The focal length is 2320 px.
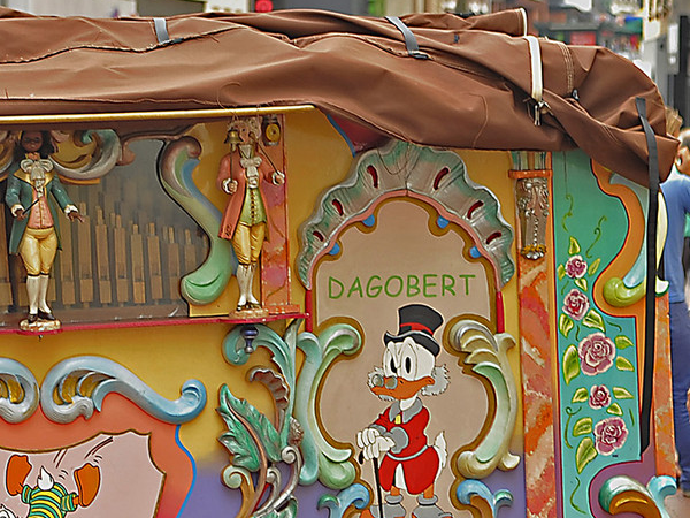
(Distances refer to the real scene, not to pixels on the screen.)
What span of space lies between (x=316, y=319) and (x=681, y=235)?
6624 millimetres

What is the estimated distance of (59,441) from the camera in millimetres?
5922

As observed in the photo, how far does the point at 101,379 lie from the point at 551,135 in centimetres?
136

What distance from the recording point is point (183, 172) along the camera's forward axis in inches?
235

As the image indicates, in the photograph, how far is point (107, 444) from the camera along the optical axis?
5.96 m

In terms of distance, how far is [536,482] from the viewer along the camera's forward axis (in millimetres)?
6386

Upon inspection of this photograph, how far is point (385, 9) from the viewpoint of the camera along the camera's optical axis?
7855cm

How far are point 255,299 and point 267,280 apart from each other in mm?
63

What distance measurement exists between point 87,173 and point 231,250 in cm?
43

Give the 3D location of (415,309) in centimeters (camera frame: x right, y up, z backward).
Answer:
(19, -13, -624)

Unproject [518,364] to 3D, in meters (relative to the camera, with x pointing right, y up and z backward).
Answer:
(0.47, -0.29, -6.35)

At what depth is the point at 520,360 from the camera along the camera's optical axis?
636cm

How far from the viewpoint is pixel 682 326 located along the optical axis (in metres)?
11.6

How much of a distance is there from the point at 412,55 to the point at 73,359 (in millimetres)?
1217

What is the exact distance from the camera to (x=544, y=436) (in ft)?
20.9

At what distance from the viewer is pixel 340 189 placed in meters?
6.14

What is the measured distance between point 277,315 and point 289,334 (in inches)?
3.3

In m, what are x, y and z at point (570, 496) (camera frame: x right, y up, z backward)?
(0.62, -0.66, -6.44)
